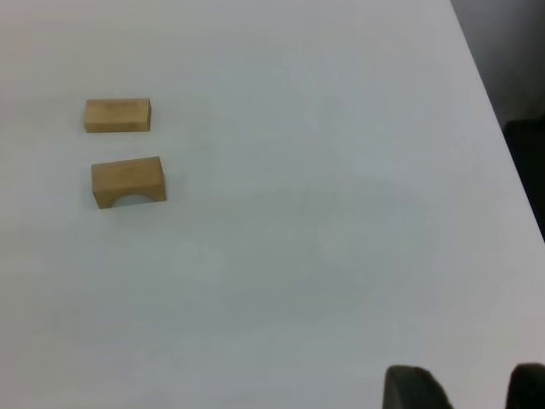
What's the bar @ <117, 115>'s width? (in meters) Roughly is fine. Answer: 0.03 m
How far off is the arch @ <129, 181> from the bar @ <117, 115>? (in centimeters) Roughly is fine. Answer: 8 cm
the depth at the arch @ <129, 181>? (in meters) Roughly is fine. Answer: 0.53 m
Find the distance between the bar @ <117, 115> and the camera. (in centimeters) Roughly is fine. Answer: 57 cm
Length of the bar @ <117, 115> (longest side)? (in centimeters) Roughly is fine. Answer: 6 cm
